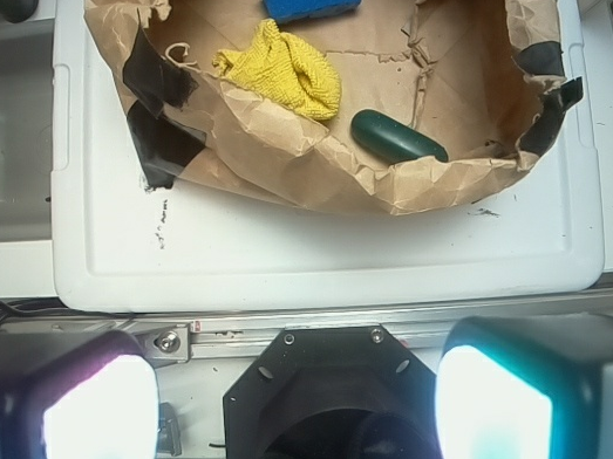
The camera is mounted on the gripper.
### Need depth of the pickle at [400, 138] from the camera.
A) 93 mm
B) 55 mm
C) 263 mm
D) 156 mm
C)

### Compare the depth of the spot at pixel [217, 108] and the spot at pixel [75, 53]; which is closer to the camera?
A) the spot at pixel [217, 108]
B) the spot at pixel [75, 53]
A)

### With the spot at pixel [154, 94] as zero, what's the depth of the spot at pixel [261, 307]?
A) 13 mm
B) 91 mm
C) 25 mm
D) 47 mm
B)

